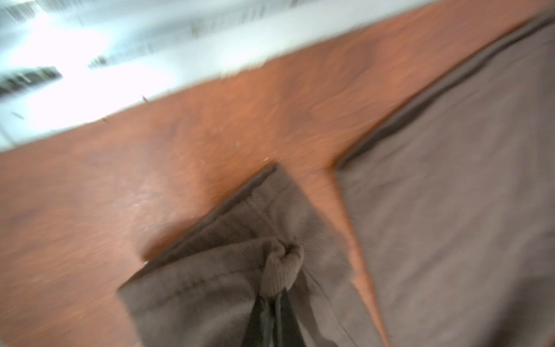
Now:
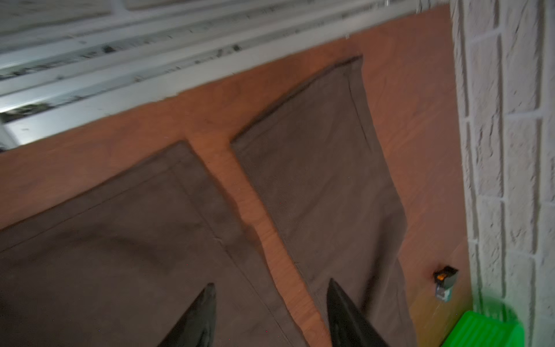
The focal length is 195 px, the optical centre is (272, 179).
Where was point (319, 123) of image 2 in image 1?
[484, 129]
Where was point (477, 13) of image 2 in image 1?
out of view
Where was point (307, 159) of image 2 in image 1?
[447, 190]
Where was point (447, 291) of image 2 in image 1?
out of view
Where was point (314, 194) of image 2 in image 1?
[442, 243]
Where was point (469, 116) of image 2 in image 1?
out of view
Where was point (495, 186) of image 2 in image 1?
out of view
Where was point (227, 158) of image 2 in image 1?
[329, 184]
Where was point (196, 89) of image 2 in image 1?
[297, 54]
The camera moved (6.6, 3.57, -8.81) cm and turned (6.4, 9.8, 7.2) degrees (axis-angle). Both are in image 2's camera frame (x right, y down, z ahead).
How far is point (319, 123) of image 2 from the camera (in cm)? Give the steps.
Same point in image 1: (484, 129)
Lens distortion: small
Corrected for the turn = (484, 129) rotated by (-6.4, -9.8, -7.2) degrees = (413, 137)
Shift in x = 413 - 319 = 94 px
Pixels from centre = 413 - 272 = 141 px
Depth = (focal length · move right - pixels from centre · move ahead) / shift = (195 · 6.6 - 141 · (-8.81)) / 94 = (1287 - (-1242.21)) / 94 = 2529.21 / 94 = 26.9 cm
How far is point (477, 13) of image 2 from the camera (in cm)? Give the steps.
Same point in image 1: out of view, so can't triangulate
Depth ≈ 35.0 cm
